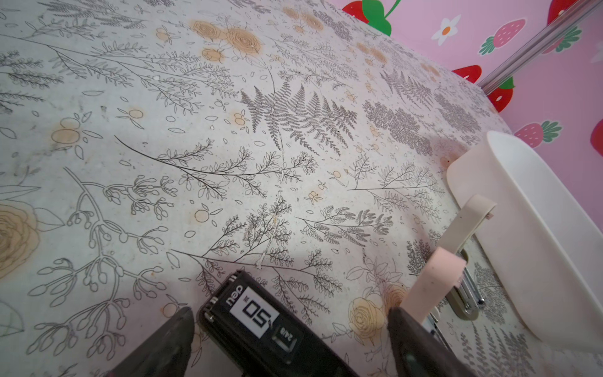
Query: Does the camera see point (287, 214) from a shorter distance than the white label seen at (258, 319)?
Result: No
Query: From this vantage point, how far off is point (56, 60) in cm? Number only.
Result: 15.2
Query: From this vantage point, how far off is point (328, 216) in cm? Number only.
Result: 19.0
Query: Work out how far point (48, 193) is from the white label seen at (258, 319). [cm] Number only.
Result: 13.4
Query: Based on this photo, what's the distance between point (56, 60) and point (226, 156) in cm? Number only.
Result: 13.3
